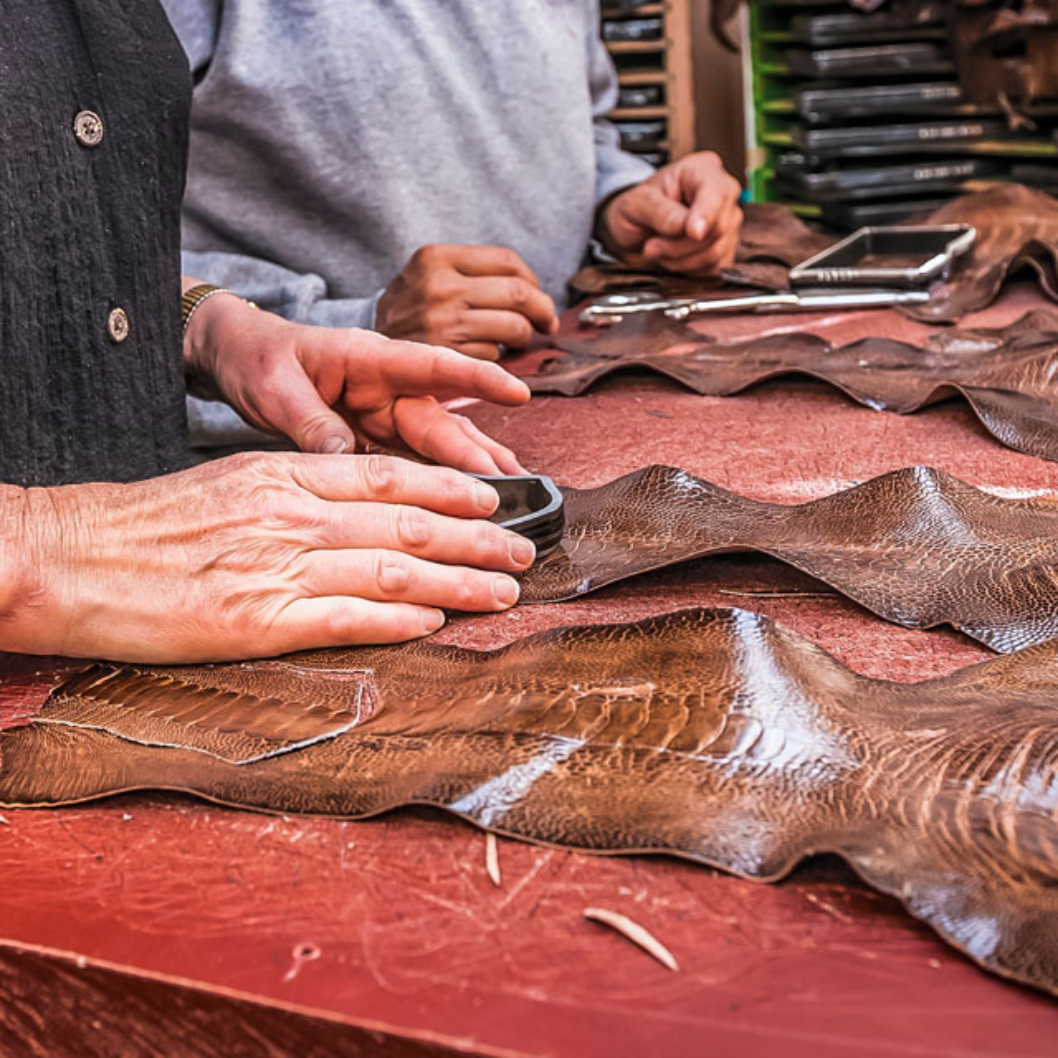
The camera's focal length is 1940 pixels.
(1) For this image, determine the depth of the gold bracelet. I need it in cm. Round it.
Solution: 98
